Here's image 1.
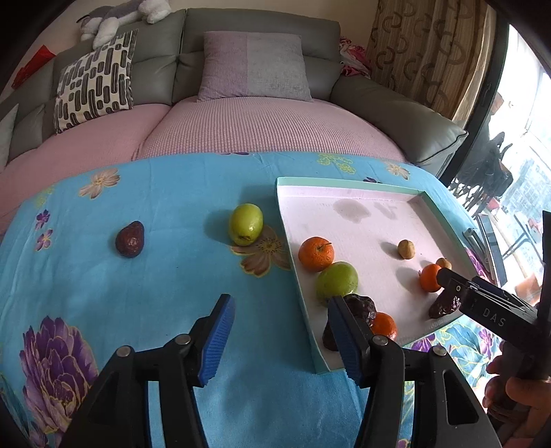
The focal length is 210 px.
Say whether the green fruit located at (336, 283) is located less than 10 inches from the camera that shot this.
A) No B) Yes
B
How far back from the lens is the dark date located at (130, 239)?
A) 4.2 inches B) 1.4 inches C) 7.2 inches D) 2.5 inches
C
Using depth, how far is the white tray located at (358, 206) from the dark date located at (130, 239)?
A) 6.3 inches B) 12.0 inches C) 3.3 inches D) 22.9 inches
B
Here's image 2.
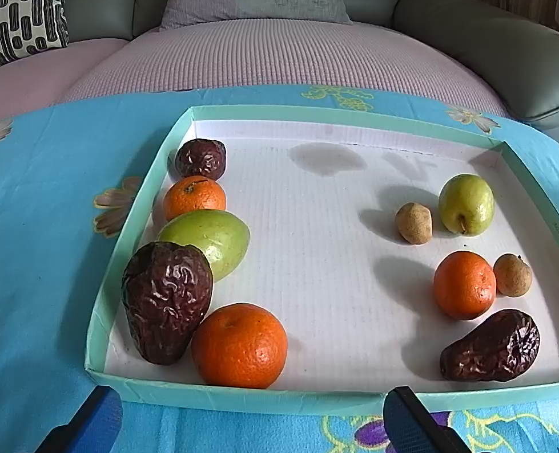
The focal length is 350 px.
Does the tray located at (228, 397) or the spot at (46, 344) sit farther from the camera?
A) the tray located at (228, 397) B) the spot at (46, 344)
B
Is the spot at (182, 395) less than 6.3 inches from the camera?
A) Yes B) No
A
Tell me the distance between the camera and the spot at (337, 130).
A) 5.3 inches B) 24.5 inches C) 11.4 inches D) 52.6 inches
C
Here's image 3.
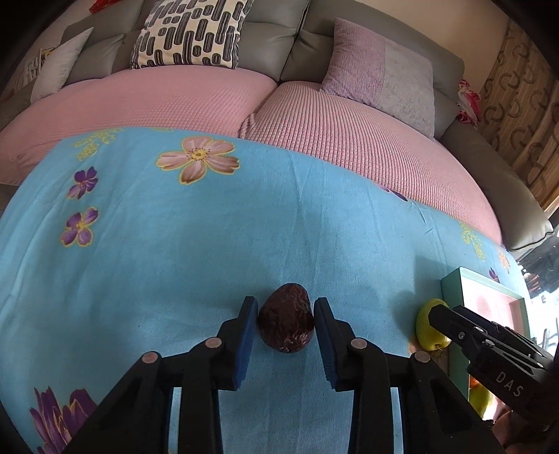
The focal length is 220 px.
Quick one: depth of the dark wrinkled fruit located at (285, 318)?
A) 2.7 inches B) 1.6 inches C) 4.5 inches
C
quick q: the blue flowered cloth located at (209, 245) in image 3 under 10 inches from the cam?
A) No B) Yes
B
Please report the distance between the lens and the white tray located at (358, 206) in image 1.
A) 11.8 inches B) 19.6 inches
A
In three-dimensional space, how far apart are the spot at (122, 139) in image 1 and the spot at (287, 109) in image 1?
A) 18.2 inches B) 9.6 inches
A
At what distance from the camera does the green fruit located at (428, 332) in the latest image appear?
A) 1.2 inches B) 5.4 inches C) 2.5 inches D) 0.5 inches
B
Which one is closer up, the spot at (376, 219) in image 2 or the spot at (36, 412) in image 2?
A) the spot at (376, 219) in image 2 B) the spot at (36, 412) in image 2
B
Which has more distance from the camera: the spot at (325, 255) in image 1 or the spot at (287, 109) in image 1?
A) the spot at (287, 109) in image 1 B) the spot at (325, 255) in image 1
A
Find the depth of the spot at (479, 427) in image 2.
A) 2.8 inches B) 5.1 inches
B
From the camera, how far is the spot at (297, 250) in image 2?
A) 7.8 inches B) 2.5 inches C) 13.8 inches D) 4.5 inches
A
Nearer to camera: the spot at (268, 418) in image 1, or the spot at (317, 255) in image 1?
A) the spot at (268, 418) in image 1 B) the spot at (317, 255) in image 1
A
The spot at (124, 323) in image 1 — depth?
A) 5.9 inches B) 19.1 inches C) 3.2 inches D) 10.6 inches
A
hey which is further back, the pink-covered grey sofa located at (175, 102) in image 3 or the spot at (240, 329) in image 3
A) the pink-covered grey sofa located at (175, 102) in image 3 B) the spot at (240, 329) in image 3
A
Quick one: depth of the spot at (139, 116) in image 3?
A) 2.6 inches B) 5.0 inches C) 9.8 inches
C
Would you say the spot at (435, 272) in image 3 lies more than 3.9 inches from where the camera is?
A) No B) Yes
B
